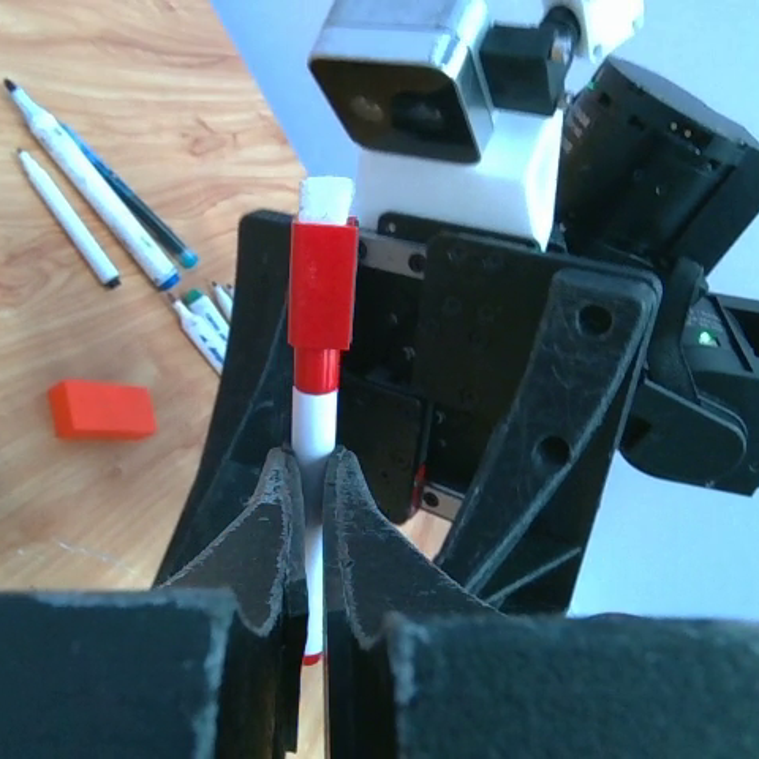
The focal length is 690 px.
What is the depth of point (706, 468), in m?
0.257
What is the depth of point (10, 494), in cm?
27.8
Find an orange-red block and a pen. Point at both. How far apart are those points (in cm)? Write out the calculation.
Orange-red block: pixel (100, 411), depth ≈ 31.8 cm
Pen: pixel (38, 174), depth ≈ 35.5 cm
Offset in the image plane ≈ 13.0 cm
Depth offset = 35.5 - 31.8 = 3.7 cm
Distance = √(offset in the image plane² + depth offset²) = √(13.0² + 3.7²) = 13.5 cm
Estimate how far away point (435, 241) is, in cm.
18.3
